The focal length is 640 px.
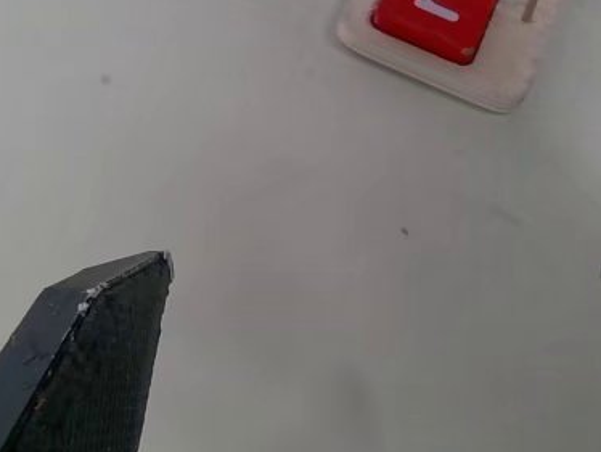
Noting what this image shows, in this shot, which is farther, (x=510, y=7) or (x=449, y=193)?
(x=510, y=7)

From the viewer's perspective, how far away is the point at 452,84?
7.19 inches

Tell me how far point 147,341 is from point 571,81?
153 millimetres

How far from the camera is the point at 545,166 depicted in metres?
0.174

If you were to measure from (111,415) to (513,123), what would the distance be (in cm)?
14.2

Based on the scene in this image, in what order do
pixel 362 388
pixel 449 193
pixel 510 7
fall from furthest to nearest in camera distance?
1. pixel 510 7
2. pixel 449 193
3. pixel 362 388

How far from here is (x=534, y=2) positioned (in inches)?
7.73

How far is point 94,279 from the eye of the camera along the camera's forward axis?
81 millimetres

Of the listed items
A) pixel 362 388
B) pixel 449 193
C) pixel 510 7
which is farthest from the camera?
pixel 510 7

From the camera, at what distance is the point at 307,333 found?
0.147 meters

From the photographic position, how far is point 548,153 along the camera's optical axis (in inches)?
6.92

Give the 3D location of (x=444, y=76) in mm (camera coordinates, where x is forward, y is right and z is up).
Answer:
(183, 42, 44)

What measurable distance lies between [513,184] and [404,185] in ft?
0.101

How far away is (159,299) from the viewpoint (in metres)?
0.098

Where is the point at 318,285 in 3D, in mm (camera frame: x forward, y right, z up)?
(153, 5, -14)

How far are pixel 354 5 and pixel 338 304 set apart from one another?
9.4 cm

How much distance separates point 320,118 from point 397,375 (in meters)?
0.072

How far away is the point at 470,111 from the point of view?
180 millimetres

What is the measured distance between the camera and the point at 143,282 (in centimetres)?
9.1

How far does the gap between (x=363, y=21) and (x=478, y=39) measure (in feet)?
0.112

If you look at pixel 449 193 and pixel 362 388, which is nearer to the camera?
pixel 362 388

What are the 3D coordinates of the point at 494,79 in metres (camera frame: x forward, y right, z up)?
(0.185, 0.057, 0.043)

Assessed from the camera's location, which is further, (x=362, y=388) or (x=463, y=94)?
(x=463, y=94)
